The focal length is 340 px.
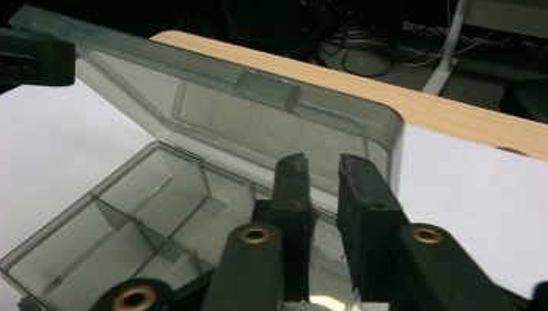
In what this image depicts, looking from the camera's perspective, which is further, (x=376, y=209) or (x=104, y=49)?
(x=104, y=49)

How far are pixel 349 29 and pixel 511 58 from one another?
0.84 meters

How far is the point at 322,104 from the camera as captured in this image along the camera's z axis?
0.09 metres

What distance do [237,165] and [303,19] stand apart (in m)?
1.66

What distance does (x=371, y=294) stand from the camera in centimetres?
7.8

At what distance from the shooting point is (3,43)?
0.537 ft

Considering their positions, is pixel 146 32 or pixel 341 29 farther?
pixel 341 29

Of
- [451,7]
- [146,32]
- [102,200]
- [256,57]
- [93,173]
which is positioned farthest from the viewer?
[451,7]

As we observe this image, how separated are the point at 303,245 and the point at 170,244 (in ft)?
0.52

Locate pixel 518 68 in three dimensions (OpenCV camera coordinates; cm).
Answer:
(115.6, -41.2, 154.3)

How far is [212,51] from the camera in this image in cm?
53.3

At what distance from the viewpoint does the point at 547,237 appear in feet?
0.77

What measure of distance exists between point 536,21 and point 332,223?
1.54 meters

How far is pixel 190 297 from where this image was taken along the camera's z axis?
0.07 meters

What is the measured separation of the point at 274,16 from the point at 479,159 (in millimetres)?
1363

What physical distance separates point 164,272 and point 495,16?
1591 millimetres

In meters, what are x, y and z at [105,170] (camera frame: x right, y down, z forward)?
(-0.155, 0.014, 0.324)

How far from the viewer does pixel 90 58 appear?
0.612 feet

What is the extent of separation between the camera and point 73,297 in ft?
0.66

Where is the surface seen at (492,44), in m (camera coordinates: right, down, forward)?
(1.125, -0.571, 1.696)

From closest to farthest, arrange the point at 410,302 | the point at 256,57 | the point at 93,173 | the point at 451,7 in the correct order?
the point at 410,302
the point at 93,173
the point at 256,57
the point at 451,7

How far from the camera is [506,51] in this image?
5.436 ft

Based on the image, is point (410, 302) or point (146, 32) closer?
point (410, 302)
